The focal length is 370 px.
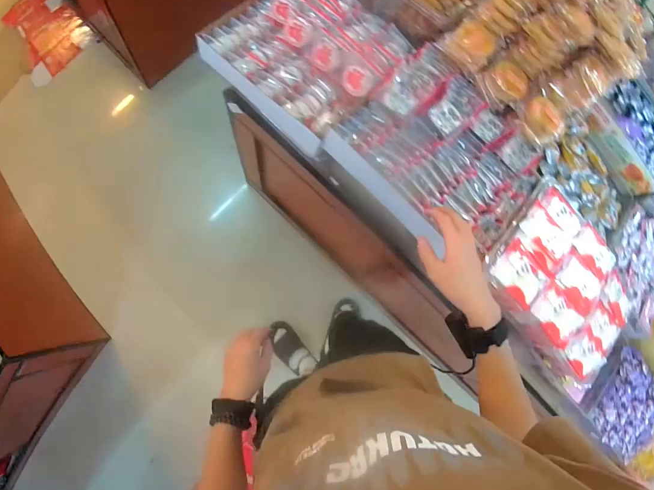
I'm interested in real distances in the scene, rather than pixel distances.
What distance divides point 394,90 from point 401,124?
63 mm

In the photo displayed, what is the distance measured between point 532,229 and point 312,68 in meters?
0.525

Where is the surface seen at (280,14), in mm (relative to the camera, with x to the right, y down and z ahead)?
(-105, -473, 650)

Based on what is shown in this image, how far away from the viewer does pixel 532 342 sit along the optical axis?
70.6 cm

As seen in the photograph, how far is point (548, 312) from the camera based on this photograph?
0.569 m

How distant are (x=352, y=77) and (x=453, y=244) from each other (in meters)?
0.386

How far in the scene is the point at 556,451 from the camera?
271 millimetres

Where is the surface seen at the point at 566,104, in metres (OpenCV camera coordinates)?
(0.428, -0.269, 0.540)

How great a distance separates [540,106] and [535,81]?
0.258 ft

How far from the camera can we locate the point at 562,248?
60.4 centimetres

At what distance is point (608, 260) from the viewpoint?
608 millimetres

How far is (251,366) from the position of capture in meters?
0.556

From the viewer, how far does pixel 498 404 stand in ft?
1.379

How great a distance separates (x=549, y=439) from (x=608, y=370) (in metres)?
0.671

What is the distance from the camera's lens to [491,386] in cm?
42.2

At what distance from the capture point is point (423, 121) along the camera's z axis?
641 mm

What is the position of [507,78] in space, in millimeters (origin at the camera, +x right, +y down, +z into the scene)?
(312, -304, 556)

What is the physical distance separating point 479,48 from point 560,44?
14.4 centimetres
